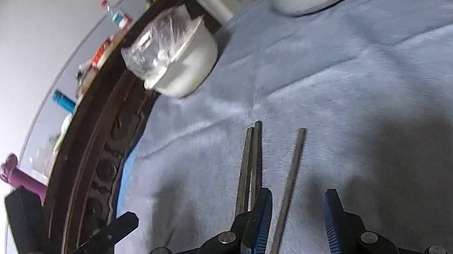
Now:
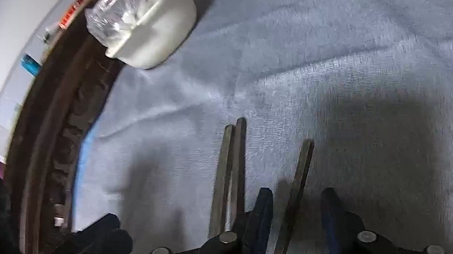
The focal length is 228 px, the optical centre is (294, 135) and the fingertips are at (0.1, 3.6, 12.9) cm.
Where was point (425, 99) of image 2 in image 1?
[384, 90]
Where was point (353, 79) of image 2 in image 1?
[333, 85]
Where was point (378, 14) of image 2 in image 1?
[350, 33]
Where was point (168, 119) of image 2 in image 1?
[203, 132]
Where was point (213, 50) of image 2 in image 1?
[234, 77]
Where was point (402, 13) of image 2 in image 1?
[368, 29]
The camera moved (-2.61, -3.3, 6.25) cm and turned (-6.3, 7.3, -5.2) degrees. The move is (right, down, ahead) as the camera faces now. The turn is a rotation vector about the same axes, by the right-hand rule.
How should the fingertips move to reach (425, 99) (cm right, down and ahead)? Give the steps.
Match in image 1: (384, 90)
Lens distortion: too large to triangulate
Estimated depth ~ 12.5 cm
Right of the camera ~ 8.2 cm
Down from the camera ~ -2.3 cm
Offset = (right, down, depth) - fingertips = (8.2, -2.3, 12.5) - (0.1, 3.6, 12.9) = (8.1, -5.9, -0.4) cm
If I closed now, would that point be between the fingertips? no
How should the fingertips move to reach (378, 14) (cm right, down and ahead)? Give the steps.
Match in image 1: (350, 33)
Lens distortion: too large to triangulate
Estimated depth ~ 17.0 cm
Right of the camera ~ 7.3 cm
Down from the camera ~ -10.7 cm
Offset = (right, down, depth) - fingertips = (7.3, -10.7, 17.0) - (0.1, 3.6, 12.9) = (7.2, -14.3, 4.1) cm
If I closed now, would that point be between the fingertips? no
